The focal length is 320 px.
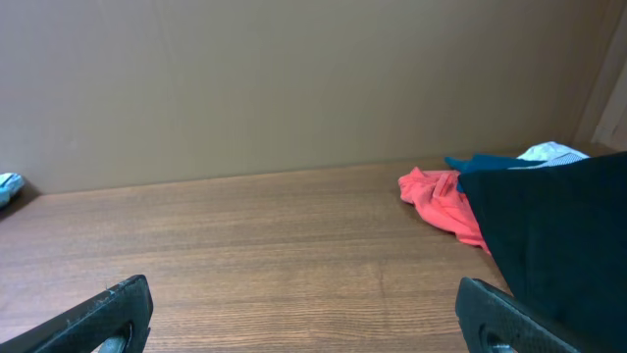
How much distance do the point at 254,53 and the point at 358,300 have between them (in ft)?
1.351

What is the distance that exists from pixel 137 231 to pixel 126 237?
0.061 ft

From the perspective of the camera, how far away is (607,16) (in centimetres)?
50.6

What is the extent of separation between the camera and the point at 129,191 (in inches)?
24.65

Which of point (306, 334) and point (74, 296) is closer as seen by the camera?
point (306, 334)

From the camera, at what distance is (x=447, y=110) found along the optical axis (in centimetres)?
57.9

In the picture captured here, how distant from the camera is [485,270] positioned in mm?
347

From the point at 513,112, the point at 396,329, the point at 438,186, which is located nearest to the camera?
the point at 396,329

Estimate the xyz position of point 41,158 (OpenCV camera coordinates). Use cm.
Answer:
(-53.3, -3.6, 61.4)

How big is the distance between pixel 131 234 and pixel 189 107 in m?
0.237

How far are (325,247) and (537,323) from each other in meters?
0.351

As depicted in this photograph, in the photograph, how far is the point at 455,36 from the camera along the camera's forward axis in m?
0.517

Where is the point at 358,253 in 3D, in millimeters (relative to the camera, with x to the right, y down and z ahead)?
(56, 95, 394)

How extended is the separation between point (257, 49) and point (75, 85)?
12.93 inches

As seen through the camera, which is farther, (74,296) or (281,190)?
(281,190)

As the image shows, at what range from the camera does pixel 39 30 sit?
501 millimetres

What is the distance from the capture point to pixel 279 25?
0.504 m

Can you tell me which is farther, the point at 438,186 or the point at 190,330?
the point at 438,186

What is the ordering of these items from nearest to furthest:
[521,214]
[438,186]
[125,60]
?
[521,214] < [438,186] < [125,60]

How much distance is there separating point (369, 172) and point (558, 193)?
290mm

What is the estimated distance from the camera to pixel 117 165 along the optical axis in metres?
0.624

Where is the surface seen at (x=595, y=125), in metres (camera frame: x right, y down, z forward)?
(0.530, -0.097, 0.597)

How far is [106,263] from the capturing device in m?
0.426
